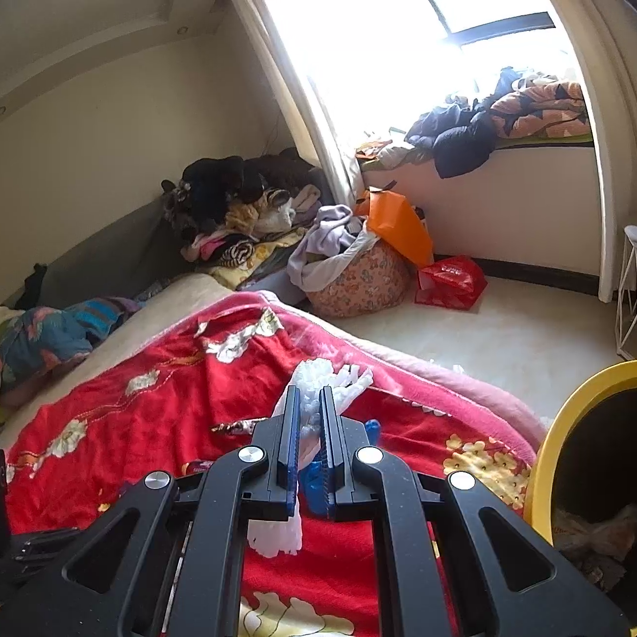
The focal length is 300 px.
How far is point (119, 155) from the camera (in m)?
1.79
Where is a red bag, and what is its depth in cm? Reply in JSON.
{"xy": [453, 281], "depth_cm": 126.5}
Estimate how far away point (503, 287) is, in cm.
123.4
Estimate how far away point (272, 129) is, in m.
2.19
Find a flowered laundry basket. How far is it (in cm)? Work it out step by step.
Pixel: (375, 281)
Edges: (346, 267), (378, 310)
Span in the image = √((378 - 346)² + (310 - 267)²) = 54 px
Actual span ≈ 27.2 cm
Distance = focal length × actual span / span in the image = 300 × 27.2 / 54 = 151.1 cm
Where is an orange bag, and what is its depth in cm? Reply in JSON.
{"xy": [394, 220], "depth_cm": 134.1}
